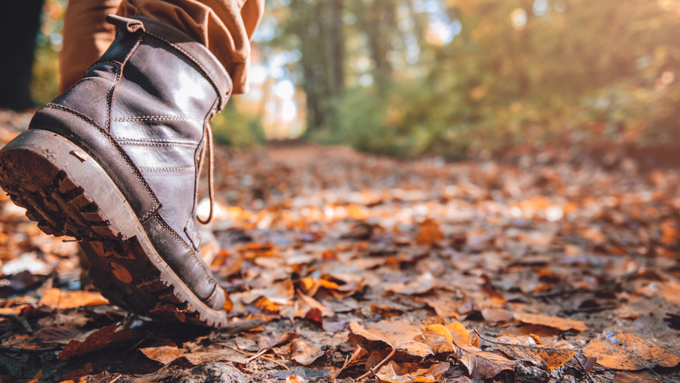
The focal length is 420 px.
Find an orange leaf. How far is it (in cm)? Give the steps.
Pixel: (95, 342)
Endpoints: (59, 354), (131, 330)
Apparent size = √((131 − 59)² + (354 − 330)²) = 76 px
Real size ≈ 6.6 cm
Distance = focal length × real size ÷ apparent size = 420 × 6.6 ÷ 76 = 36.5 cm
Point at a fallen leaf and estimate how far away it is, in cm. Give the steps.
Pixel: (536, 351)
Endpoints: (482, 338), (572, 357)
Apparent size = √((572 − 482)² + (357 − 338)²) = 92 px
Real size ≈ 8.1 cm
Distance = focal length × real size ÷ apparent size = 420 × 8.1 ÷ 92 = 37.0 cm
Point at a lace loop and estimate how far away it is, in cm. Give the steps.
Pixel: (210, 171)
Endpoints: (208, 122), (208, 222)
Apparent size = 222 − 122 = 100 px
Real size ≈ 11.1 cm
Distance = focal length × real size ÷ apparent size = 420 × 11.1 ÷ 100 = 46.6 cm
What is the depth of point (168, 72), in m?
0.389
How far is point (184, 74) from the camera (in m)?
0.399
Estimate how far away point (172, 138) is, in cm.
39.2
